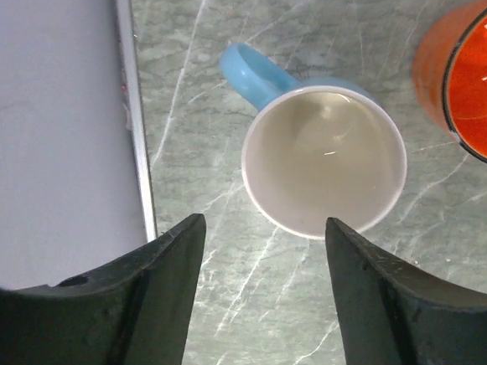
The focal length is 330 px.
If the light blue mug seen at (324,151) were pushed directly away from the centre of the photo, which way would it move in the image, right or left?
right
Because of the light blue mug seen at (324,151), which side of the frame is the safe lane, left or right?
left
When packing items in order from the camera's right side to its left side, would the gripper be packed before the large orange mug seen at (474,72)?
no
